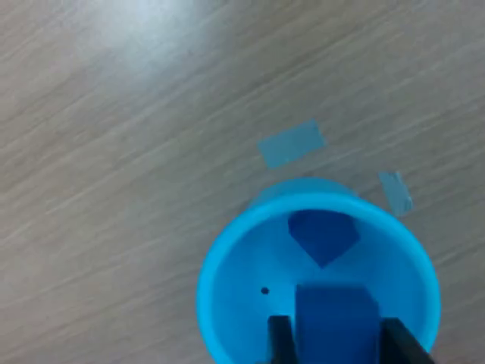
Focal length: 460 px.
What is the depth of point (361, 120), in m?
0.247
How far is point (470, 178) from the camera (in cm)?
24.9
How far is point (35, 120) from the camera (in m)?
0.263
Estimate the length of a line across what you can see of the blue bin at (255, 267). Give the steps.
True size ≈ 9.2 cm
Edges: (199, 276), (428, 260)
Size in pixels = √((428 - 199)² + (276 - 260)²) = 230 px
